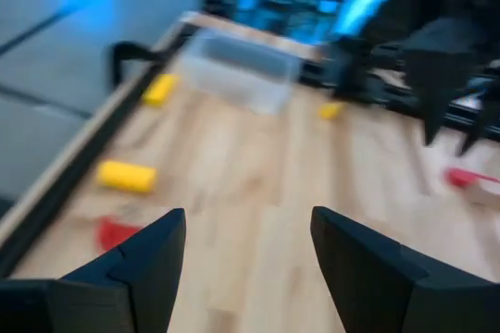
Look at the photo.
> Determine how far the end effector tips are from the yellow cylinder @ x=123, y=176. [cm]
27.9cm, roughly.
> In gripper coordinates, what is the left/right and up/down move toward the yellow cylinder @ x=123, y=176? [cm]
Go 12.7cm to the left and 7.4cm down.
